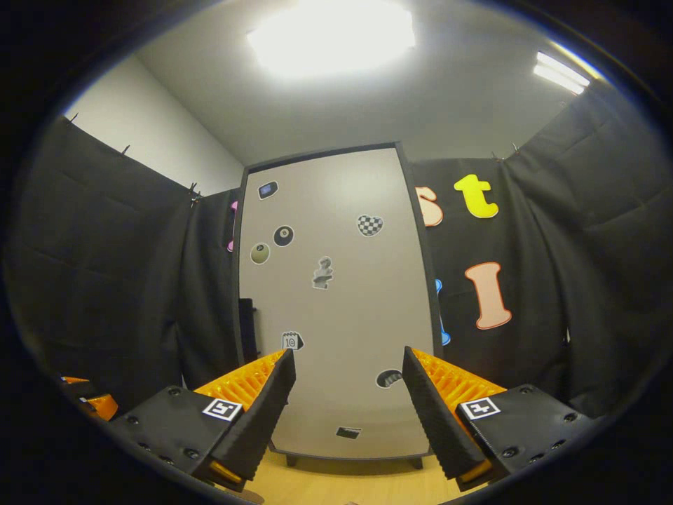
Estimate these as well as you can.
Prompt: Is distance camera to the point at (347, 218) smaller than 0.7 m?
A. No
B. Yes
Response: B

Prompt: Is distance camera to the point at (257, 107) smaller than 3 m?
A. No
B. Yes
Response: B

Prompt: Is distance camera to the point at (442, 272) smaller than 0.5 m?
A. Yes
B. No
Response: B

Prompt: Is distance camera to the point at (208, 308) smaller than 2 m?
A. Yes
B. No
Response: A

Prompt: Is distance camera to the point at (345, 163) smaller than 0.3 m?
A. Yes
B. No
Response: B

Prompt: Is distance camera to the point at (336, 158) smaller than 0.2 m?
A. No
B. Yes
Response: A

